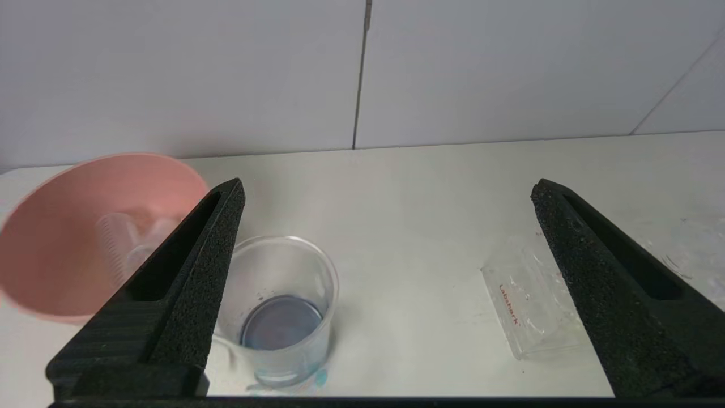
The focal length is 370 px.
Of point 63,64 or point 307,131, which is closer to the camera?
point 63,64

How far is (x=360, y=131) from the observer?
1.430 feet

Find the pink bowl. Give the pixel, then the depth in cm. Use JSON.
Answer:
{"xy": [62, 226], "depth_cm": 30.7}

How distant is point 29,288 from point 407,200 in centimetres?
33.8

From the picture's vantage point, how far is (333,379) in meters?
0.297

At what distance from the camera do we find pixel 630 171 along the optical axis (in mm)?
474

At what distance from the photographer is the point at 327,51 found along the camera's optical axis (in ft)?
1.134

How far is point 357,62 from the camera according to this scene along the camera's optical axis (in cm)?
36.1

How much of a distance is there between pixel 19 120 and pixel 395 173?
1.249ft

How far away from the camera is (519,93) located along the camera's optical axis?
16.93 inches

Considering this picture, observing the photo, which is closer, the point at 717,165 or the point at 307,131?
the point at 307,131

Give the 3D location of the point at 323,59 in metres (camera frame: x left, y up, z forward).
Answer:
(0.034, 0.136, 0.352)

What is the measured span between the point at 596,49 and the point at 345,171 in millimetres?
309

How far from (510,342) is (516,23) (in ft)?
0.994

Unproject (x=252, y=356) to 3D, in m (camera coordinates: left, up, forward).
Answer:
(0.066, -0.097, 0.226)

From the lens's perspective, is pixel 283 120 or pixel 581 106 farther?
pixel 581 106

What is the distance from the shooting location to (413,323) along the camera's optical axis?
0.329 meters

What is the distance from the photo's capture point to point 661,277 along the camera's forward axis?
0.256 ft
